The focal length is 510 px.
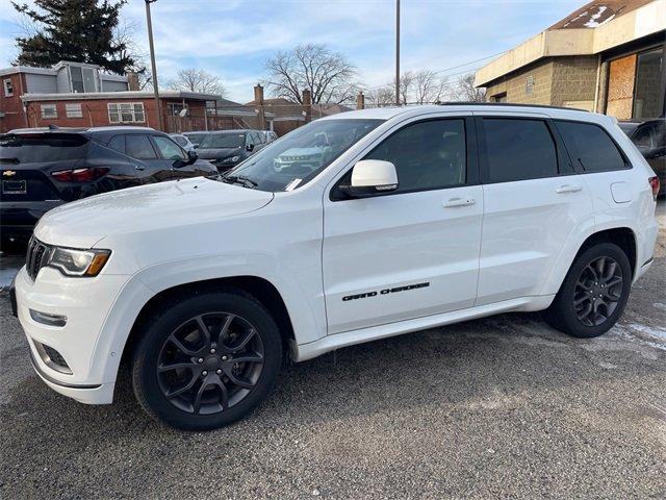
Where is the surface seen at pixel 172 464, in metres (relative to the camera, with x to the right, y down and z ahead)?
(-0.82, 1.10, 2.59)

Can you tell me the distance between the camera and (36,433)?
285 cm

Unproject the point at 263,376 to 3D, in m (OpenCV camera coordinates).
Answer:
(-0.40, 0.73, 2.94)

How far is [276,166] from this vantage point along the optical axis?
11.7 ft

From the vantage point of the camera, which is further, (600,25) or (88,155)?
(600,25)

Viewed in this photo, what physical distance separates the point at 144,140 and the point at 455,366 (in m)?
5.56

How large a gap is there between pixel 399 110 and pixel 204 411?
2.28 meters

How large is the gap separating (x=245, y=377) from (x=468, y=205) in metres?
1.79

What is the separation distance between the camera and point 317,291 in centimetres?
294

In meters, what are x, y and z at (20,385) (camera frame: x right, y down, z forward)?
(-2.09, 0.91, 3.39)

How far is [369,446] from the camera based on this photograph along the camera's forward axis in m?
2.73

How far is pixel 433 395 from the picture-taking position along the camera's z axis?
3234 mm

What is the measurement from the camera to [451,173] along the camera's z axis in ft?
11.2

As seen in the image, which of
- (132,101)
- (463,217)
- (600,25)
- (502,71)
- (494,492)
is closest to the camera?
(494,492)

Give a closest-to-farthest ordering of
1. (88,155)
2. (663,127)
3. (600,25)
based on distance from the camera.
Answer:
1. (88,155)
2. (663,127)
3. (600,25)

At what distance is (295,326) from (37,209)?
395 centimetres

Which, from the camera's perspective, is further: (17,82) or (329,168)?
(17,82)

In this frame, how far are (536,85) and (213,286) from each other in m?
19.6

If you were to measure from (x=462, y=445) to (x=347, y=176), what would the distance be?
1.64 m

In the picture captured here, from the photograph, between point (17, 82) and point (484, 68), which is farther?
point (17, 82)

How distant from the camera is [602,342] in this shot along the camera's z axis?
406cm

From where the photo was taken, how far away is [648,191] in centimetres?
420

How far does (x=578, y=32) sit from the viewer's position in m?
16.8
